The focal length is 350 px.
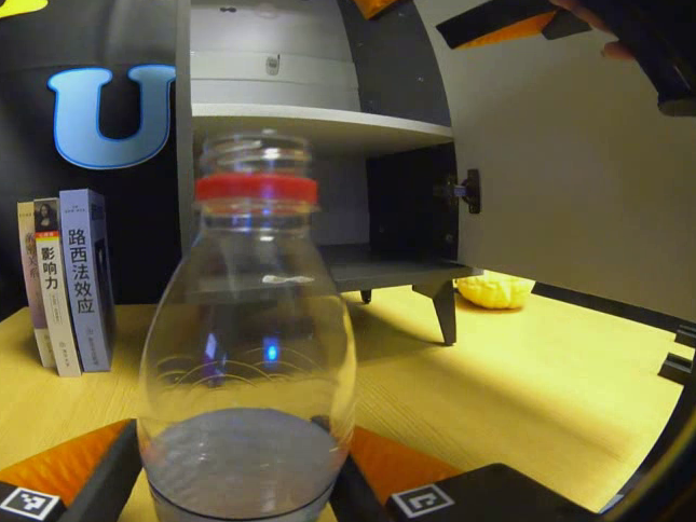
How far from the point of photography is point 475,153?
42.0 centimetres

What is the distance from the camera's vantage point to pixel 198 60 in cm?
51.5

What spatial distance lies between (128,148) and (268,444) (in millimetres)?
752

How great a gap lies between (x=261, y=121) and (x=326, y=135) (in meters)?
0.112

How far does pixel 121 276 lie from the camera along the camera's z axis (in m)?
0.619

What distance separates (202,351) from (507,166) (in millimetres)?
409

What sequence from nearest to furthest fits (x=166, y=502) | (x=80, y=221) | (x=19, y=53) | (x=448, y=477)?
1. (x=166, y=502)
2. (x=448, y=477)
3. (x=80, y=221)
4. (x=19, y=53)

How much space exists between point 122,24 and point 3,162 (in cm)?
50.5

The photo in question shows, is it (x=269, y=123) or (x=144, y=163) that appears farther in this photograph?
(x=144, y=163)

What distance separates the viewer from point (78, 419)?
0.226 metres

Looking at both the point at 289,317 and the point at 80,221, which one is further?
the point at 80,221

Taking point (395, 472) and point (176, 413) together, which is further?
point (395, 472)

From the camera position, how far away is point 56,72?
0.465 metres

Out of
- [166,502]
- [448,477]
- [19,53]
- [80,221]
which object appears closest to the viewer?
[166,502]

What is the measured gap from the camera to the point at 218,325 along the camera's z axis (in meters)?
0.086

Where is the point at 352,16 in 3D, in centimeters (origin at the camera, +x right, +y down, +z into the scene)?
(7.7, -61.7, 60.8)

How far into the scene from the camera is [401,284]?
41.8 centimetres

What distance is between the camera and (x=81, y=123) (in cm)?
52.6

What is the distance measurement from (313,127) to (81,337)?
0.397m

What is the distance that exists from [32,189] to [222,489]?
30.85 inches

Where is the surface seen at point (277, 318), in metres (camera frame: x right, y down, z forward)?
(-0.018, 0.018, 0.091)

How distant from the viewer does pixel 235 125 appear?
32.3 centimetres

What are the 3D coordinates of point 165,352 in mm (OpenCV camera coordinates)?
(-51, 31, 86)
